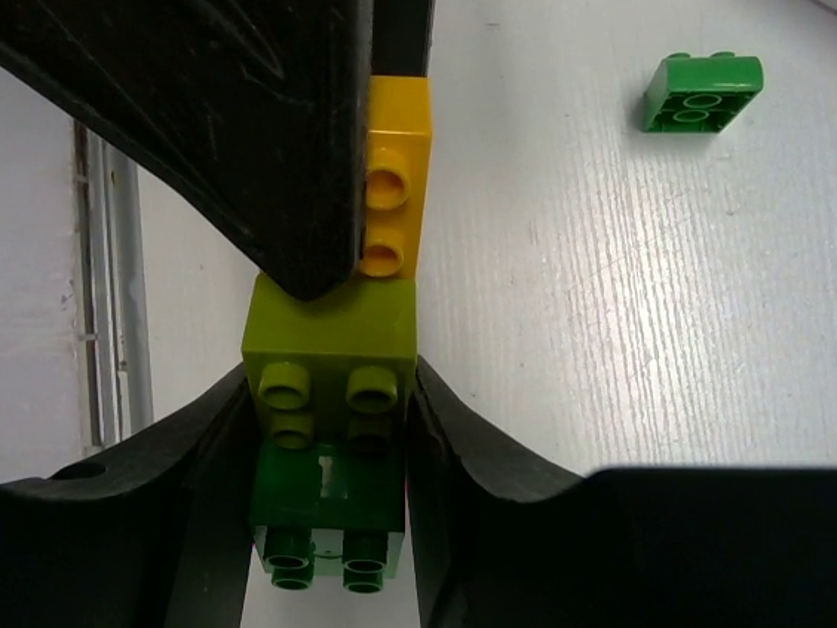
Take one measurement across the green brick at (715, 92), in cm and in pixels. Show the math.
Real size ≈ 4.2 cm
Opposite edges: (646, 92), (757, 92)
Apparent size = 757 − 646 = 111 px
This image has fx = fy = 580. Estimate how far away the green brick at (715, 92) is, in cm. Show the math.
Distance = focal length × real size / apparent size = 580 × 4.2 / 111 = 21.9 cm
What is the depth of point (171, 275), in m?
0.319
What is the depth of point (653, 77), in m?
0.239
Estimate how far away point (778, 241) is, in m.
0.243
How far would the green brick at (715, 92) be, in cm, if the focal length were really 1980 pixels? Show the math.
Distance = focal length × real size / apparent size = 1980 × 4.2 / 111 = 74.9 cm
